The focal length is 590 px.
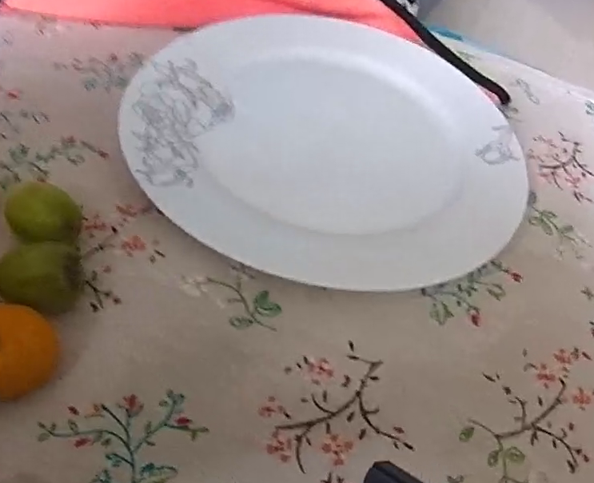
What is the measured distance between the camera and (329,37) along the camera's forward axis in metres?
0.351

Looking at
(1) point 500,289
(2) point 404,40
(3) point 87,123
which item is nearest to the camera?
(1) point 500,289

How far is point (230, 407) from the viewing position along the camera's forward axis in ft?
0.677

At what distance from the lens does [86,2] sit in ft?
1.152

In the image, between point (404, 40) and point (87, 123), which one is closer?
point (87, 123)

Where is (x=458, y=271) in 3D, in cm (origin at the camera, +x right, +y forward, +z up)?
(6.8, 24.3, -1.1)

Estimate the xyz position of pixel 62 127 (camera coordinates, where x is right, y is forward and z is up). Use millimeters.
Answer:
(-117, 286, 61)

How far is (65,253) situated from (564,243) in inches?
9.50

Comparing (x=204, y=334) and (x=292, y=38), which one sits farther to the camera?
(x=292, y=38)

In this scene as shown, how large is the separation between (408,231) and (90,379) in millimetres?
149

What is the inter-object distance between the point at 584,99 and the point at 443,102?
13.8cm

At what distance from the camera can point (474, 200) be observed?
0.916ft

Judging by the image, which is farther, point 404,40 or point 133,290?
point 404,40

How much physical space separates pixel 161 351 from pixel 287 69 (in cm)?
18.9

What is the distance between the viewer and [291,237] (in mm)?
248

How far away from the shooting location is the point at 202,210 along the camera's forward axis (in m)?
0.246

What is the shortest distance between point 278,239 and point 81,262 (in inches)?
3.23

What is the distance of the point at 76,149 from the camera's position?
27.6 cm

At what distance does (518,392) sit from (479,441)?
0.032 meters

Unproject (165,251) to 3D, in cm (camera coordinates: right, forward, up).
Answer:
(-5.4, 24.3, -0.4)

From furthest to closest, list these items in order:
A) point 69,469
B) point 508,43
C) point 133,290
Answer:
point 508,43 → point 133,290 → point 69,469

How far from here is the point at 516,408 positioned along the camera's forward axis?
0.744ft

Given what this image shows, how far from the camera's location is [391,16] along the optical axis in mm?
361
